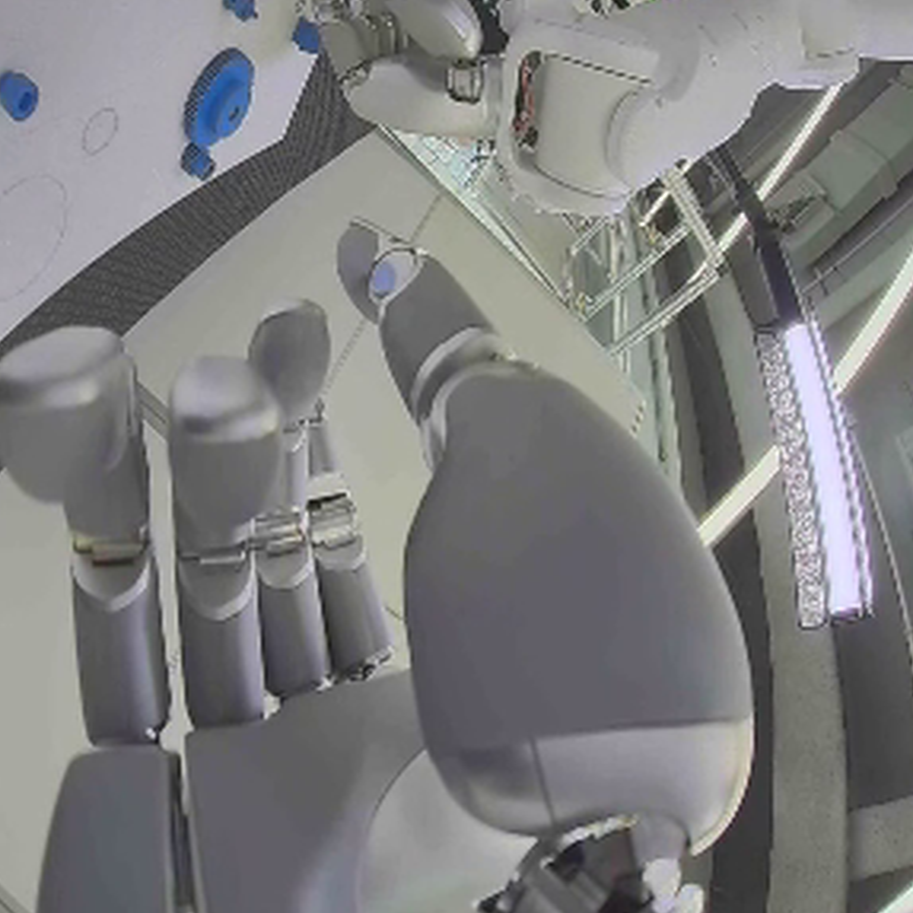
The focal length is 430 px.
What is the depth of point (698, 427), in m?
2.47
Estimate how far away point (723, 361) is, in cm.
252.6
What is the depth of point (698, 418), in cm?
250.1
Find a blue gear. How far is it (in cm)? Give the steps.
Position in the image: (221, 97)
Edges: (201, 144), (238, 53)
Span in the image = √((238 - 201)² + (144 - 53)²) = 98 px
Physical span ≈ 5.7 cm
Distance from the camera = focal length · physical span / span in the image = 430 · 5.7 / 98 = 25.0 cm
